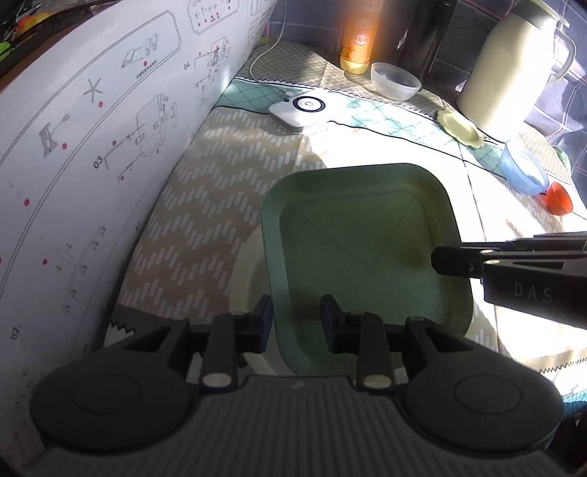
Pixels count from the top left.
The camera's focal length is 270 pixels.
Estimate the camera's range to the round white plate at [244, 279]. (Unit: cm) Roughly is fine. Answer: 20
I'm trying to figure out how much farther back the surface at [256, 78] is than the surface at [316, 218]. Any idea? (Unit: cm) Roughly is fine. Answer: 21
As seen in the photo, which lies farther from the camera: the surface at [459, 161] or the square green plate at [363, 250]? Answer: surface at [459, 161]
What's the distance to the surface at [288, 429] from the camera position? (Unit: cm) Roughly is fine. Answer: 4
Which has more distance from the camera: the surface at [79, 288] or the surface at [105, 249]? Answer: surface at [105, 249]
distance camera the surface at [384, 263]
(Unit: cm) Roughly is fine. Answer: 18
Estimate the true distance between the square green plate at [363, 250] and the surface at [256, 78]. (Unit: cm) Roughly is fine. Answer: 36
